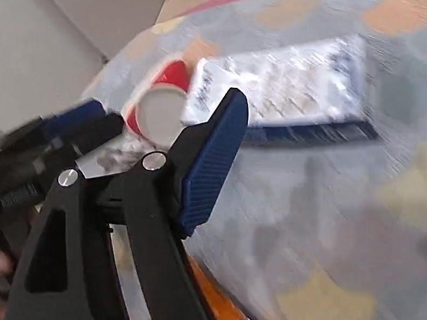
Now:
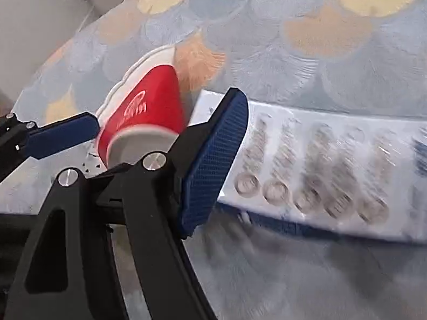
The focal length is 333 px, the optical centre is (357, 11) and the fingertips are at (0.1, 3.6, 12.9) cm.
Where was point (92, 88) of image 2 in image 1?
[123, 93]
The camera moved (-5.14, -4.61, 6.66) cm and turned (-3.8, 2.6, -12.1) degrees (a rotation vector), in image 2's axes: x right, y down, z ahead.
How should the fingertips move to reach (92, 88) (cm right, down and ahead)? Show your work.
Same point in image 1: (123, 93)
Lens distortion: too large to triangulate
Depth ~ 20.3 cm
Right of the camera ~ -21.8 cm
Down from the camera ~ 6.3 cm
Offset = (right, down, depth) - fingertips = (-21.8, 6.3, 20.3) - (0.1, 3.6, 12.9) = (-21.9, 2.7, 7.4) cm
Between the fingers? no
